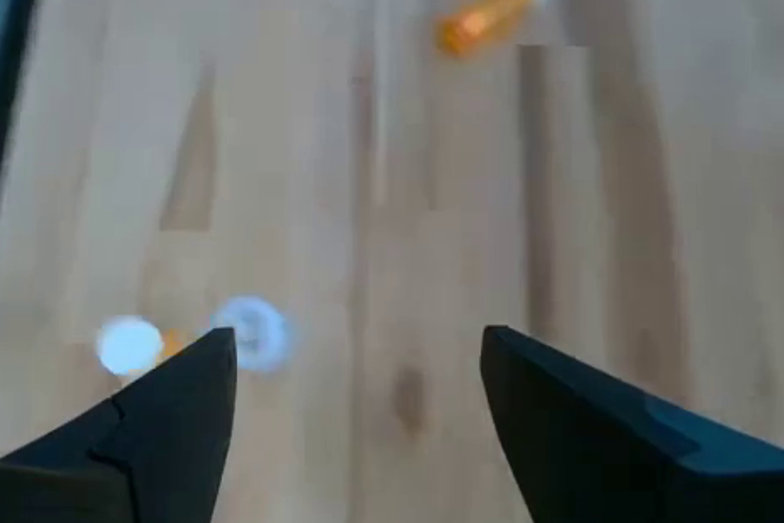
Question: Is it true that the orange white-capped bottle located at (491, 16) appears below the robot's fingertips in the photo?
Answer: No

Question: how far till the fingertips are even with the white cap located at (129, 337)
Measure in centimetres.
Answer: About 12 centimetres

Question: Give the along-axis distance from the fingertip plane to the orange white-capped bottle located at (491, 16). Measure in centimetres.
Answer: About 27 centimetres

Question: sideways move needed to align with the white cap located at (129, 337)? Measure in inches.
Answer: Left by 4 inches

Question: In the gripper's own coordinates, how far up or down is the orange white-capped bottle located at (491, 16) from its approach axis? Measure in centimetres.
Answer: Up by 7 centimetres

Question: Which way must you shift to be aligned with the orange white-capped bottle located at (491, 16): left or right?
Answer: Right

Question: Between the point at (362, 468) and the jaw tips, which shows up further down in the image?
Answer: The point at (362, 468)

